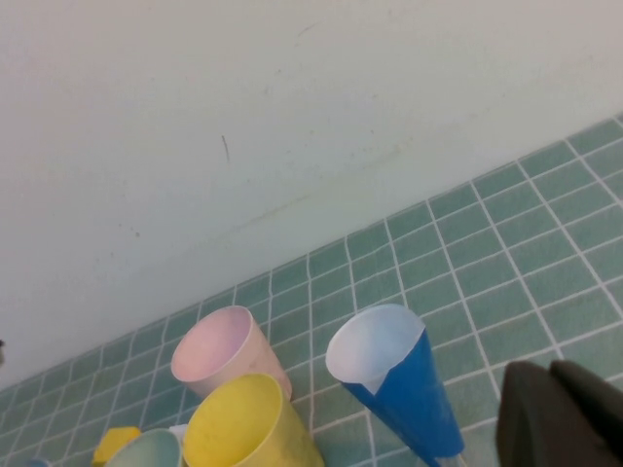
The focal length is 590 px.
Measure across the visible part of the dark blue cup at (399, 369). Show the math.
True size ≈ 8.6 cm
Edges: (348, 321), (457, 424)
Size in pixels = √((457 − 348)² + (424 − 321)²) = 150 px
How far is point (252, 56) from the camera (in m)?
0.495
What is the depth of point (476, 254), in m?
0.482
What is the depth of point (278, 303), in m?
0.562
